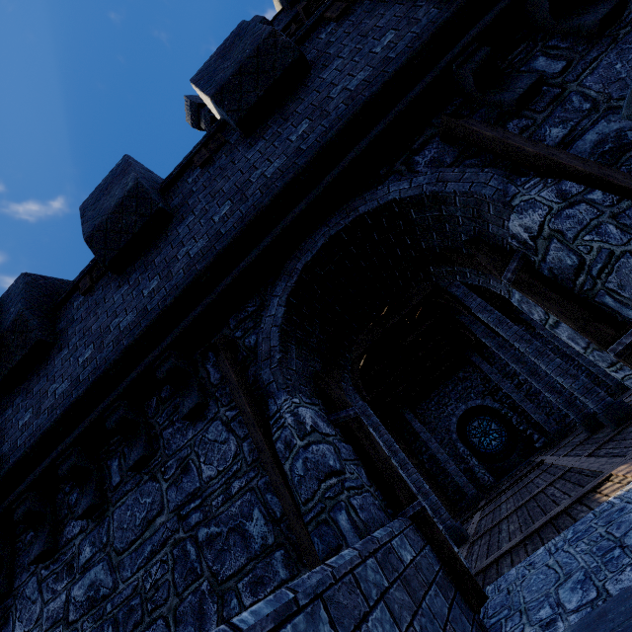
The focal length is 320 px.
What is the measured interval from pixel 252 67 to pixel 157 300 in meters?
3.63

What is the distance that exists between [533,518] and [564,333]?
10.7ft

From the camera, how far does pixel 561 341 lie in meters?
15.1

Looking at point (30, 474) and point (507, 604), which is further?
point (30, 474)

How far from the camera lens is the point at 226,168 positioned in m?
4.77

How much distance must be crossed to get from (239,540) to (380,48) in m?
5.87

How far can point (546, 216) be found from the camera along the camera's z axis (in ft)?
8.74

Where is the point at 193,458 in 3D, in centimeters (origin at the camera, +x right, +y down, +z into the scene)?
(-144, 167, 371)

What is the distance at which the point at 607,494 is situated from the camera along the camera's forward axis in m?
3.70

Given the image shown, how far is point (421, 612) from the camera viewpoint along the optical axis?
204cm

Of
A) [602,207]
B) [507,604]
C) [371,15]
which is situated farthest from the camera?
[371,15]

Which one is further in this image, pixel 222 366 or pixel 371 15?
pixel 371 15

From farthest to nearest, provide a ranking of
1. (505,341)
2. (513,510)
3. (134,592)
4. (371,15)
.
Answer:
(505,341), (513,510), (371,15), (134,592)

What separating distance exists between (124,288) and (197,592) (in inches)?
160

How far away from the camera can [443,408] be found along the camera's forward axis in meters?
19.0

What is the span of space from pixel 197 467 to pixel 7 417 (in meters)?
4.12

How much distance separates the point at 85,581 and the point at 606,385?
832 inches

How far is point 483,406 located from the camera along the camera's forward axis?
1845 cm

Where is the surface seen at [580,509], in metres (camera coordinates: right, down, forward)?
(3.27, 2.39, 3.91)

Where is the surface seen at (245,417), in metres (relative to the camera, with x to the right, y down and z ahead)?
(-0.76, 1.09, 3.39)

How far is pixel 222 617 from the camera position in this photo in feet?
9.46

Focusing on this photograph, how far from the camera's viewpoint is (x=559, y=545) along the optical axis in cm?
318

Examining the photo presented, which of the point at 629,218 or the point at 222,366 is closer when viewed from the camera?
the point at 629,218
